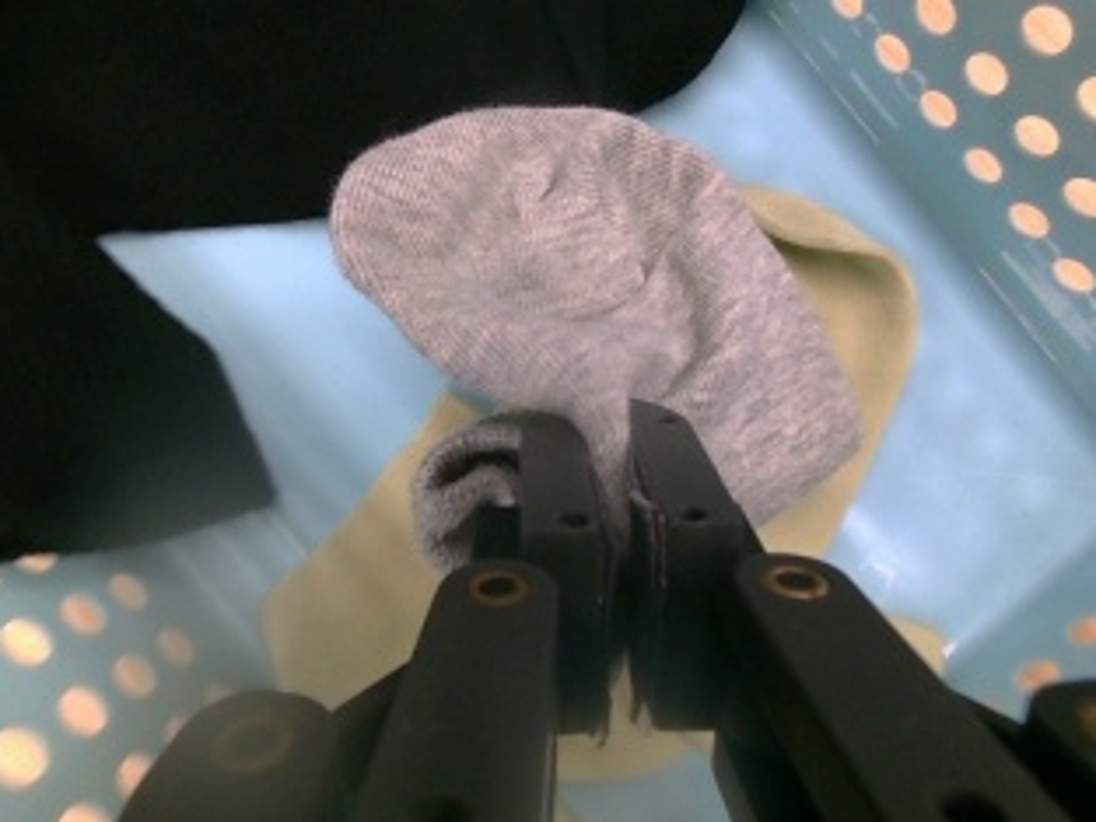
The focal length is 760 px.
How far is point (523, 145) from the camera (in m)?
0.12
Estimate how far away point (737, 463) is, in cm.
12.0
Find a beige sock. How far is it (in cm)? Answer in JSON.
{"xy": [351, 596], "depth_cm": 17.6}
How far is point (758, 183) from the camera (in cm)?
17.5
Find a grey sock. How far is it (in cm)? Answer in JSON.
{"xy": [597, 264], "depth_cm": 12.0}
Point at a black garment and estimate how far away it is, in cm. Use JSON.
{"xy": [19, 264], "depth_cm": 15.5}
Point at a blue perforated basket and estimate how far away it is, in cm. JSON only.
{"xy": [1087, 176], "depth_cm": 13.8}
